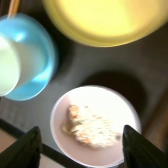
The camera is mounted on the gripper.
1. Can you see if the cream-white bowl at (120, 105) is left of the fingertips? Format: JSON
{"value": false}
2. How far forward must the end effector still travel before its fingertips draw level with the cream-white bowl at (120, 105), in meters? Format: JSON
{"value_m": 0.115}
